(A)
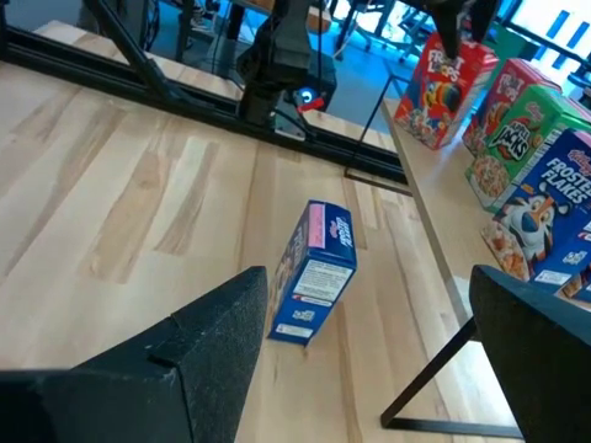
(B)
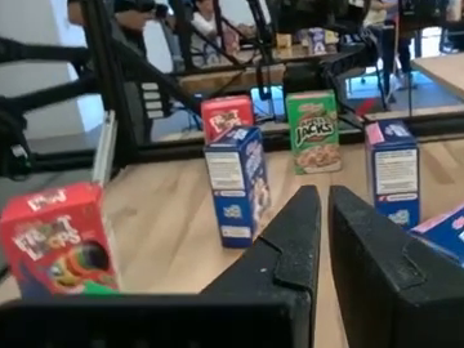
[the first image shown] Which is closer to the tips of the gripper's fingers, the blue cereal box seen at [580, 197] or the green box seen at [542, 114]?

The blue cereal box.

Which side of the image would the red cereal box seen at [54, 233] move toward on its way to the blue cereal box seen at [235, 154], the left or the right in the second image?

Right.

